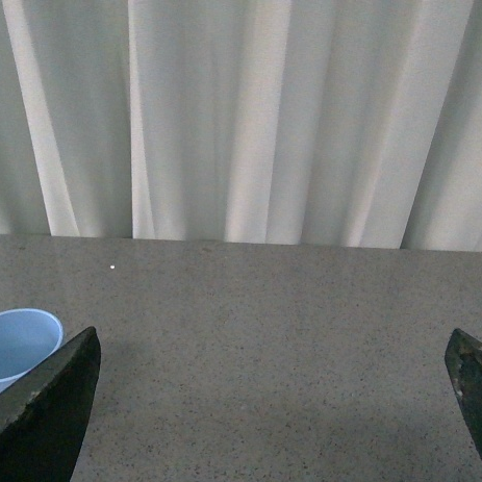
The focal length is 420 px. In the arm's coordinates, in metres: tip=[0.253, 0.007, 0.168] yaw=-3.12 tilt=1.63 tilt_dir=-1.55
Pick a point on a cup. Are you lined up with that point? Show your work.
Cup: pixel (7, 343)
Spot straight below the gripper: below the image
Gap right in the image ≈ -0.200 m
Gap up in the image ≈ 0.209 m
Image right, in the arm's axes = (cos(yaw), sin(yaw)) = (cos(-3.12), sin(-3.12)) = (-1.000, -0.022)
Image up, in the arm's axes = (-sin(yaw), cos(yaw)) = (0.022, -1.000)
Move = gap right × image right + gap up × image up = -0.200 × (-1.000, -0.022) + 0.209 × (0.022, -1.000) = (0.205, -0.205) m
New position = tip + move = (0.253, 0.007) + (0.205, -0.205) = (0.458, -0.198) m
Length of the move = √(0.205² + (-0.205)²) = 0.290 m
Lined up (within 0.02 m)? 0.290 ≥ 0.02, so no
